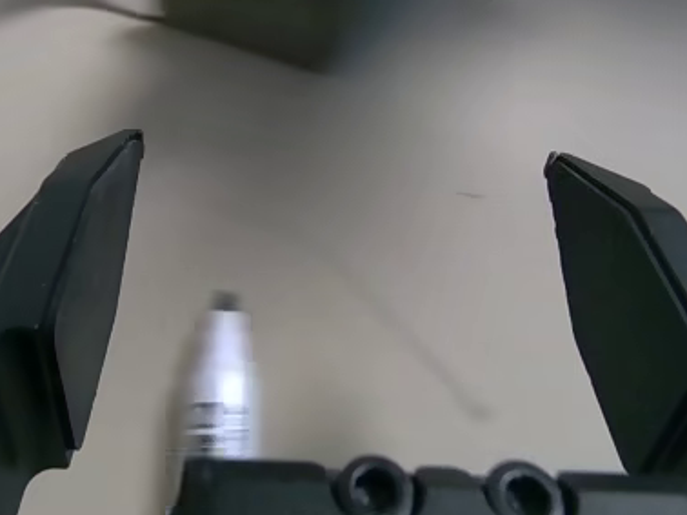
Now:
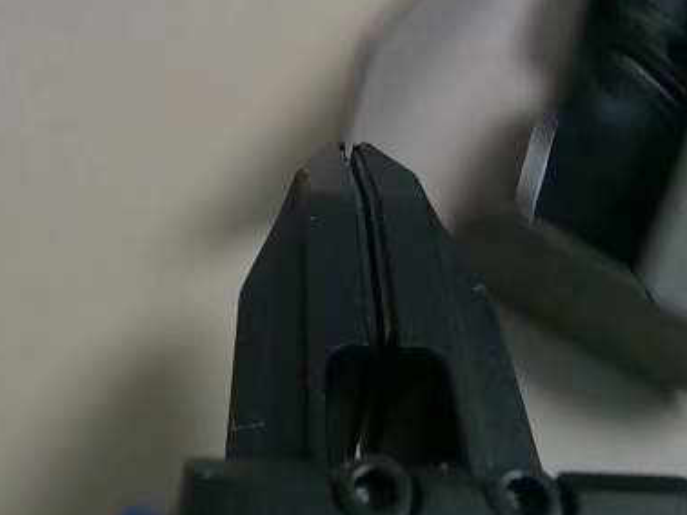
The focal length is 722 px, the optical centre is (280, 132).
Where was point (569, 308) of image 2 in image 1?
[245, 20]
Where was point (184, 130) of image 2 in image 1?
out of view
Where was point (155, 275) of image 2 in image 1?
out of view
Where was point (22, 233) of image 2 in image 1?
out of view
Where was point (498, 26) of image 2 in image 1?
out of view
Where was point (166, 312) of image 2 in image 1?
out of view
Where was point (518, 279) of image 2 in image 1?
[211, 8]
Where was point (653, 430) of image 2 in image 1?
[305, 89]
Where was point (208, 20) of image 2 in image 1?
out of view
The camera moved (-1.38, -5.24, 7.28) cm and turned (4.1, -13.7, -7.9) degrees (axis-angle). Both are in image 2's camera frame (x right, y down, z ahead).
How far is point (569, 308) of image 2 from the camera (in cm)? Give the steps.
In image 1: (245, 20)
Lens distortion: small
With the camera's turn undone = (245, 20) rotated by (-4.1, 13.7, 7.9) degrees = (431, 79)
Disparity in y = 79 - 308 = -229 px
Pixels from centre = 79 - 132 = -53 px
Depth = (focal length * move down - pixels from centre * move ahead) / disparity = (722 * (-5.24) - (-53) * 7.28) / (-229) = (-3783.28 - (-385.84)) / (-229) = -3397.44 / (-229) = 14.8 cm
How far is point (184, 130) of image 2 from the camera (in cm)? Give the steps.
In image 1: out of view, so can't triangulate
Depth ~ 19.8 cm
